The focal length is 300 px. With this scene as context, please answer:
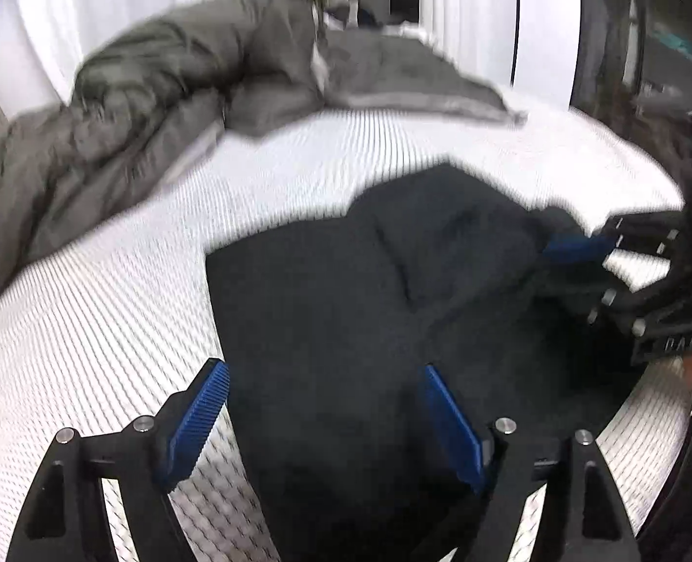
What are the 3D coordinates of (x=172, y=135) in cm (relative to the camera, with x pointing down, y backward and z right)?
(-25.3, -40.7, -29.0)

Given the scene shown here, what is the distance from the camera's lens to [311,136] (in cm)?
48.2

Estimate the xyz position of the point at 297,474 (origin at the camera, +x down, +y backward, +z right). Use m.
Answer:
(0.097, -0.127, -0.023)

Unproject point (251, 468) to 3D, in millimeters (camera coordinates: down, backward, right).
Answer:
(98, -130, -48)

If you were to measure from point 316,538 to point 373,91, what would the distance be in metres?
0.664

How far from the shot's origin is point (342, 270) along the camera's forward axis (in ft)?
0.699

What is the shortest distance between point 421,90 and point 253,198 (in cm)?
49.8

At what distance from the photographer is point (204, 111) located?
0.465 m

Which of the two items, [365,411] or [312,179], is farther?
[312,179]

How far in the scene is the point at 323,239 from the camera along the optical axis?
232mm

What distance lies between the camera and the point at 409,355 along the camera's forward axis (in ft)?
0.566

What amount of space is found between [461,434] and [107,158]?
52.2cm

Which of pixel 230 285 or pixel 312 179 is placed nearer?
pixel 230 285

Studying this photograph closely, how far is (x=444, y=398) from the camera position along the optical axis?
3.65 inches

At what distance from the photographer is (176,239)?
29.6 cm

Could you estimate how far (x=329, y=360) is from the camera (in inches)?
6.84

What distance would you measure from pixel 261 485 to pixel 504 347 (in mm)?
163

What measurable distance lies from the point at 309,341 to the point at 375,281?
62mm

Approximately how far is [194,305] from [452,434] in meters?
0.222

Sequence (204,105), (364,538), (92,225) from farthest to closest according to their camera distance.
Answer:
(204,105)
(92,225)
(364,538)

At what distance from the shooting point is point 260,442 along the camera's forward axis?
0.142 m

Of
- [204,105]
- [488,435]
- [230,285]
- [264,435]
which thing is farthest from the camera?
[204,105]

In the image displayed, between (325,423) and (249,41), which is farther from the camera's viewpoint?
(249,41)
